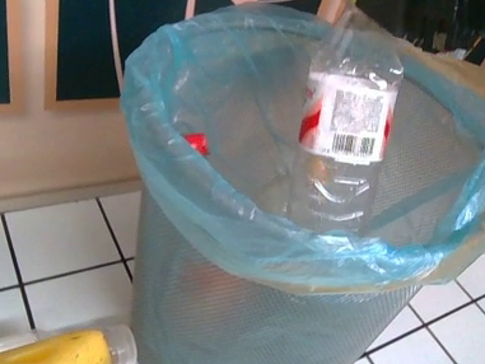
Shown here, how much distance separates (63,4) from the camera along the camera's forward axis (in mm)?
487

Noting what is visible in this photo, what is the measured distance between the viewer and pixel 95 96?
22.55 inches

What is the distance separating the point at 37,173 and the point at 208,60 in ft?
1.007

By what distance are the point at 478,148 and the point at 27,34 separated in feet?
1.363

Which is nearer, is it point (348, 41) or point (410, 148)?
point (348, 41)

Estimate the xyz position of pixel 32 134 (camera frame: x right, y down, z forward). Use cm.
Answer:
(-22.6, -5.2, 57.1)

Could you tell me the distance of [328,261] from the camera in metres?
0.244

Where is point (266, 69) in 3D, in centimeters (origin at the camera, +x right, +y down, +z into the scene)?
(2.2, -9.9, 44.0)

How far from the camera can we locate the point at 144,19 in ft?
1.752

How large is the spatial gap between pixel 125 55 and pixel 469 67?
1.154 feet

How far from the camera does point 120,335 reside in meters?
0.451

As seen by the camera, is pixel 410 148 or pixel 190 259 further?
pixel 410 148

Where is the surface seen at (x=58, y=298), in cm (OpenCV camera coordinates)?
(-17.7, 11.3, 51.1)

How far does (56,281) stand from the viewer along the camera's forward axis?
525 millimetres

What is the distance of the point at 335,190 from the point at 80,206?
36.1 cm

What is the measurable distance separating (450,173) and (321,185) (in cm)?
11.9

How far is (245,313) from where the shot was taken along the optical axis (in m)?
0.314

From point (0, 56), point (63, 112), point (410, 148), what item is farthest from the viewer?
point (63, 112)

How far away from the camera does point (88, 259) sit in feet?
1.809

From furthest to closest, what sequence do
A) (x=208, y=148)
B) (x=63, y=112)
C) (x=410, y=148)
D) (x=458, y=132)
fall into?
(x=63, y=112)
(x=208, y=148)
(x=410, y=148)
(x=458, y=132)

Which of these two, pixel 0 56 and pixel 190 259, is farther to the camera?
pixel 0 56

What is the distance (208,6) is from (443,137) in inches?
11.84

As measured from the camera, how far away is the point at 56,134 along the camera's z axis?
0.584 m
